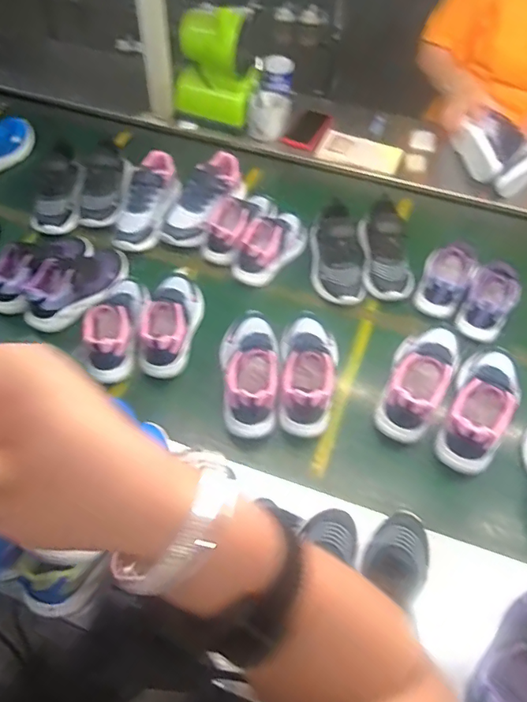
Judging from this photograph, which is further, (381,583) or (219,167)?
(219,167)

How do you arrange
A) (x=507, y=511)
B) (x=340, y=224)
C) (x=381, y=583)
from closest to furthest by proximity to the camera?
(x=381, y=583) < (x=507, y=511) < (x=340, y=224)

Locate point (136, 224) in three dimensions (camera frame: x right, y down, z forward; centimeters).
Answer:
(-25.3, -25.2, 102.6)

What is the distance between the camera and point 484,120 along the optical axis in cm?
109.8

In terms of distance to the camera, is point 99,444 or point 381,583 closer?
point 99,444

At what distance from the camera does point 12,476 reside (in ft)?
0.50

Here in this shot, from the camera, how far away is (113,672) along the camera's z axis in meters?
1.15

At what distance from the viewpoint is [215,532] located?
0.19 meters

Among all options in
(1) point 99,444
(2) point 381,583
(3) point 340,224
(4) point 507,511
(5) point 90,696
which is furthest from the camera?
(5) point 90,696

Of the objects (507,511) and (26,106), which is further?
(26,106)

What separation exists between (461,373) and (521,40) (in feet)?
2.65

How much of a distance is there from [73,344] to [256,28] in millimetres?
1305

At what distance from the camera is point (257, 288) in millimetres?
988

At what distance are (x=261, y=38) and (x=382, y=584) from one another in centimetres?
169.4

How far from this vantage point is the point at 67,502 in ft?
0.54

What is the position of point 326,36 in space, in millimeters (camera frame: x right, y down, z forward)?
(216, -1078, 1787)

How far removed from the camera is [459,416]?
725mm

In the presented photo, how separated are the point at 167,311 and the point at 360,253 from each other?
0.39 m

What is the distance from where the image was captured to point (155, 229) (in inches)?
39.88

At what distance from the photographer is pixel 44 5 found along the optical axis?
1.91 m

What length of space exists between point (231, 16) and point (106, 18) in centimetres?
122.0

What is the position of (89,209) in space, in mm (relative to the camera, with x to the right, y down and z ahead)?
(-360, -292, 1061)

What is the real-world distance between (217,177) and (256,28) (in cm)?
92.4
